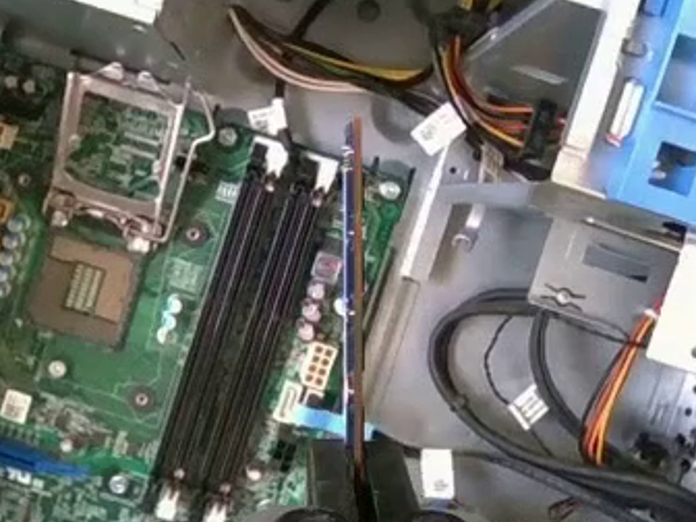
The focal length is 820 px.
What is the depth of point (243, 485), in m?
0.35
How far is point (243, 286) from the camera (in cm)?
34.2
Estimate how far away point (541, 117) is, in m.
0.32
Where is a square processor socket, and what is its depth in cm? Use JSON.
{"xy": [85, 282], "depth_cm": 34.7}
